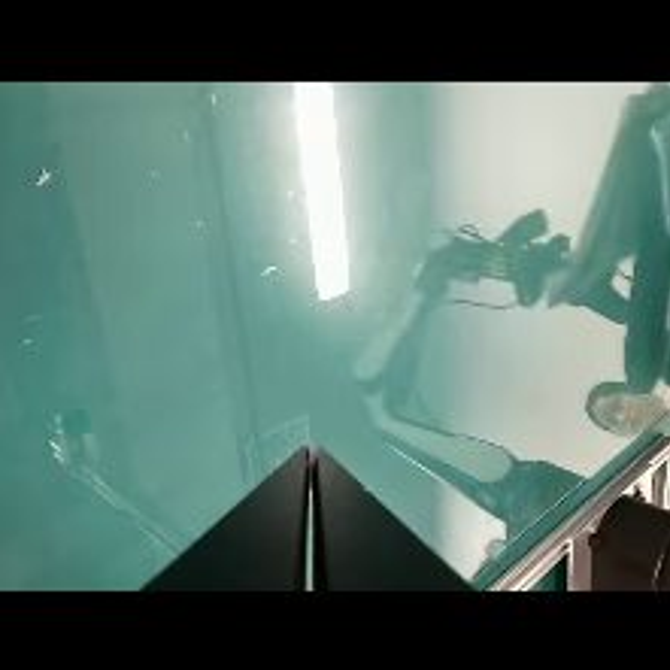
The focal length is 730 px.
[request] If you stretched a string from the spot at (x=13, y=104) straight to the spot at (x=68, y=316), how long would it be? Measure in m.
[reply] Approx. 0.091 m.
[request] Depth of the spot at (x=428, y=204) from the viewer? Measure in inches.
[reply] Approx. 18.2 in.
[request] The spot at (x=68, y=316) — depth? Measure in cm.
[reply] Approx. 32.2 cm.
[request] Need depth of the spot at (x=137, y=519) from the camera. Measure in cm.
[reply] Approx. 37.3 cm.
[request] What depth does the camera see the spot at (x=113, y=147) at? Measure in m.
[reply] Approx. 0.318 m.
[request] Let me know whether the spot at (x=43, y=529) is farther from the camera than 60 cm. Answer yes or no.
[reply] No.
